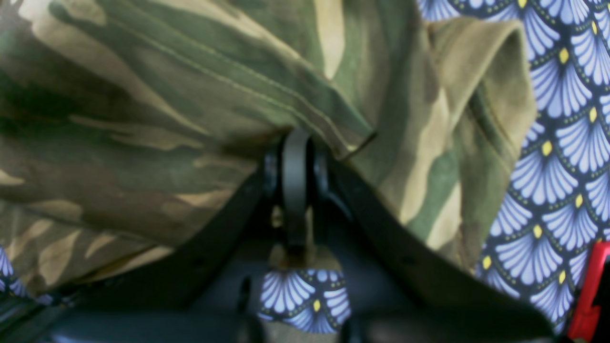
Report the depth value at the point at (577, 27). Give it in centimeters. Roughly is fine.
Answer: Around 11cm.
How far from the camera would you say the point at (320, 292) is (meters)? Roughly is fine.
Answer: Around 0.13m.
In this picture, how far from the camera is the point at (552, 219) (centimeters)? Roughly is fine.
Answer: Around 12cm.
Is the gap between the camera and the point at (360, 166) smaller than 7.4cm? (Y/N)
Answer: N.
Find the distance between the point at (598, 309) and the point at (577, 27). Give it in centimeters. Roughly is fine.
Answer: Around 14cm.
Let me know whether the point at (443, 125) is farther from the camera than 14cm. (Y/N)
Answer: N.
